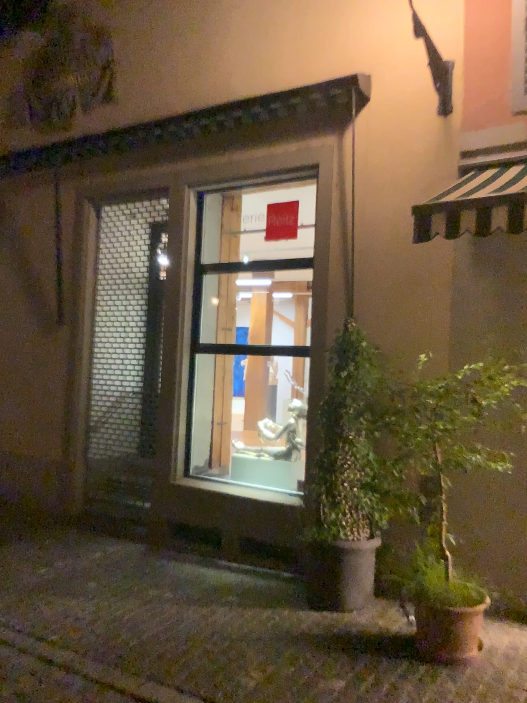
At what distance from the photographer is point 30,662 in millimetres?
3596

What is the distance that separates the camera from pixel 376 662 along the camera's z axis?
3582mm

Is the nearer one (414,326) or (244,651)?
(244,651)

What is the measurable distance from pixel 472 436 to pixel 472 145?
7.81 feet

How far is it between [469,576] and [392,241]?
2.70 meters

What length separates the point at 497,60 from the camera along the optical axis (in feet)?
14.4

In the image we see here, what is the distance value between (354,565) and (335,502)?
18.6 inches

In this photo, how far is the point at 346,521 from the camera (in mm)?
4457

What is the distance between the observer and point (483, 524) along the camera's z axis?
14.6 feet

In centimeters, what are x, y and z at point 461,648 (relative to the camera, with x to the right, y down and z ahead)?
(118, 181, 352)

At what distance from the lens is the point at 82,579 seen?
196 inches

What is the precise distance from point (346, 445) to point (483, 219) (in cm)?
197

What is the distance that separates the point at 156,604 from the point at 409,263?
3319 millimetres

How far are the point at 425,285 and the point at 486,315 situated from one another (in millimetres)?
527

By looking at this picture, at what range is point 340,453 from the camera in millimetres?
4527

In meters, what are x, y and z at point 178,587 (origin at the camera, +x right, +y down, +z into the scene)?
(-0.68, 1.97, 4.77)

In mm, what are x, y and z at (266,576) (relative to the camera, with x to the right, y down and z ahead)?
(32, 1946, 4938)

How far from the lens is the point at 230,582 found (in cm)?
484

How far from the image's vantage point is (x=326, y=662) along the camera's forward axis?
3586 millimetres
